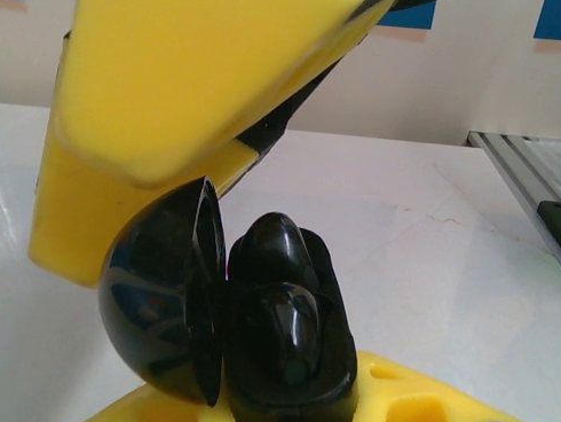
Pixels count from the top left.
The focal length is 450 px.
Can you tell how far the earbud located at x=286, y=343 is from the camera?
From where the picture was taken, the earbud located at x=286, y=343 is about 6.5 centimeters away.
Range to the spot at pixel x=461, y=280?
From where the picture was taken, the spot at pixel x=461, y=280 is about 31.8 centimeters away.
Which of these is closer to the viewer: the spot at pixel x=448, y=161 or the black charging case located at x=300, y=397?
Of the spot at pixel x=448, y=161 and the black charging case located at x=300, y=397, the camera is closer to the black charging case located at x=300, y=397.
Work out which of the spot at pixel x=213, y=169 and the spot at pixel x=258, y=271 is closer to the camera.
In the depth comparison of the spot at pixel x=213, y=169 and the spot at pixel x=258, y=271, the closer one is the spot at pixel x=258, y=271.
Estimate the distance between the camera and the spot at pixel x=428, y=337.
The spot at pixel x=428, y=337 appears at a camera distance of 26.8 centimeters.
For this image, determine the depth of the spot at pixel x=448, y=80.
The spot at pixel x=448, y=80 lies at roughly 58.7 centimeters from the camera.
